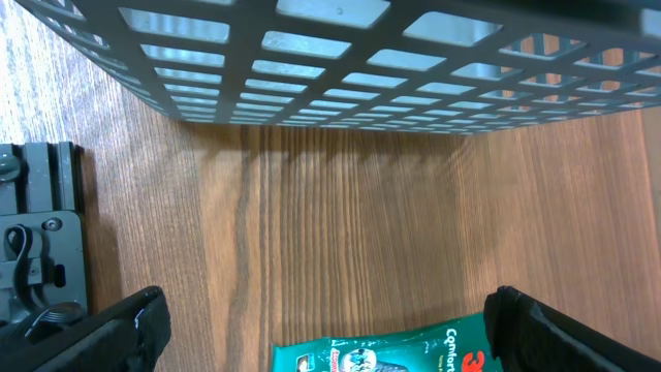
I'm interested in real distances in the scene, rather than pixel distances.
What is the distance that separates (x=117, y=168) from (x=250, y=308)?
0.530 feet

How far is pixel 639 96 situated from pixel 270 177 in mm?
266

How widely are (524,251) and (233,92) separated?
0.403 metres

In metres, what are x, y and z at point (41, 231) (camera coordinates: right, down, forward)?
(-0.199, 0.031, 0.228)

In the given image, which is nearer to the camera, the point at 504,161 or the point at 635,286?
the point at 504,161

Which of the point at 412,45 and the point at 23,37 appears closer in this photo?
the point at 412,45

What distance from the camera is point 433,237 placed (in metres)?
0.370

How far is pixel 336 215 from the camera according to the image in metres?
0.332

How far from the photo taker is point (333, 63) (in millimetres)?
127

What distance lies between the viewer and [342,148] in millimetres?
340

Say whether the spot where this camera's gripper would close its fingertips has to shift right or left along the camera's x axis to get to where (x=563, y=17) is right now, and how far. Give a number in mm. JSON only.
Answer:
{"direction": "right", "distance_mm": 68}

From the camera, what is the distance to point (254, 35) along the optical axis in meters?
0.105

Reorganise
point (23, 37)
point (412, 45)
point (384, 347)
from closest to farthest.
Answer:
point (412, 45), point (23, 37), point (384, 347)

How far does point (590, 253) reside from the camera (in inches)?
18.12

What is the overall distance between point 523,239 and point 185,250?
1.275ft

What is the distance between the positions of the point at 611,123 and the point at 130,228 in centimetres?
64.1

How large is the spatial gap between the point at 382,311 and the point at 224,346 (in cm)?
15.5

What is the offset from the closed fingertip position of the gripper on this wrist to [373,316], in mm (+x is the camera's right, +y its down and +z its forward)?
(43, 97, 243)

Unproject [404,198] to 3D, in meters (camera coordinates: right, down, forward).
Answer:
(0.078, 0.013, 0.360)

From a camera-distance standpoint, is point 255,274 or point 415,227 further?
point 415,227

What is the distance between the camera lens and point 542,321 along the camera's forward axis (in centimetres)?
7.3

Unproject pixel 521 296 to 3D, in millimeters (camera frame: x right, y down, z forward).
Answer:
(48, 28, 84)

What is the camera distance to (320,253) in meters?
0.324

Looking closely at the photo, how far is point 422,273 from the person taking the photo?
36.2cm

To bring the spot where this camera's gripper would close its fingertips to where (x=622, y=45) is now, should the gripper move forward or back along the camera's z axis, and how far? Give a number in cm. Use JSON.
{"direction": "forward", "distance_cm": 2.1}

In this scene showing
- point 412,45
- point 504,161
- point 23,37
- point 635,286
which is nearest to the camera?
point 412,45

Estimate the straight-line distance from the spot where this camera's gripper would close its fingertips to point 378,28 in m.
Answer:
0.082
